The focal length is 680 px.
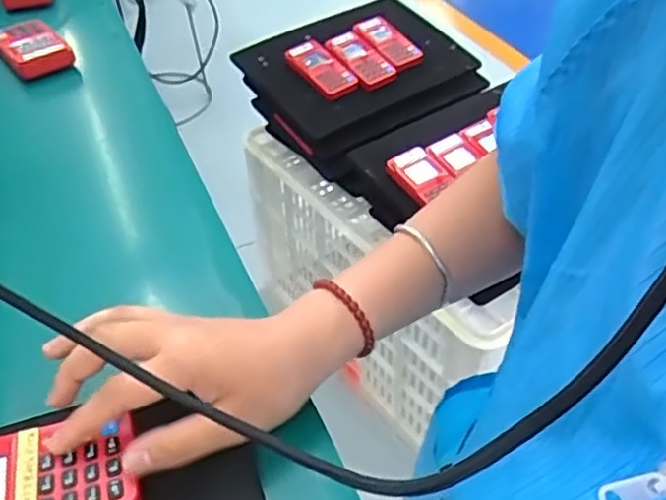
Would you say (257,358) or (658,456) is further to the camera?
(257,358)

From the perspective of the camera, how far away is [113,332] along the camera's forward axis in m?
0.371

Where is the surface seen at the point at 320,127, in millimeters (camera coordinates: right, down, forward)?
(-19, -182, 1006)

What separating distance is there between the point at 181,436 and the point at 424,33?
906 mm

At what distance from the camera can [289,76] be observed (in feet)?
3.560

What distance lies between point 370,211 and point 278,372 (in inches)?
26.91

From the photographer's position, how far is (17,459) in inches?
13.92

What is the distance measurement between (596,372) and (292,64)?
0.924 metres

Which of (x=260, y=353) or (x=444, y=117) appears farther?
(x=444, y=117)

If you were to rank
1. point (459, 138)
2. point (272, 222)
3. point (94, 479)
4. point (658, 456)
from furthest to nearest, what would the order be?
1. point (272, 222)
2. point (459, 138)
3. point (94, 479)
4. point (658, 456)

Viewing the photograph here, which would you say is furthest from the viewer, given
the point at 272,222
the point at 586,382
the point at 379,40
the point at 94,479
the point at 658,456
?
the point at 272,222

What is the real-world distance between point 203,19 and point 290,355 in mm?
1700

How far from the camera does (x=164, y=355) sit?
14.18 inches

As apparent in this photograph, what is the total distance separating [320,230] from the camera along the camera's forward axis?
1.127 m

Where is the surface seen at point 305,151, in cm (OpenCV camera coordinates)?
(-4.4, -15.8, 107.7)

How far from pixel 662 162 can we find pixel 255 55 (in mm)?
936

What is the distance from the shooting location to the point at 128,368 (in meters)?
0.298

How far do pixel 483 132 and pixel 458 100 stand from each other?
0.409 feet

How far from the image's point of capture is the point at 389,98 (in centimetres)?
104.9

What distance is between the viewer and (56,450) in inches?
13.79

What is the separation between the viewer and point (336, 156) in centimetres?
100.6

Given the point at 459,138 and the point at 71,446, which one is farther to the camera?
the point at 459,138

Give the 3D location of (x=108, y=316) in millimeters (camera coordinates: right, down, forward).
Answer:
(-126, 37, 379)
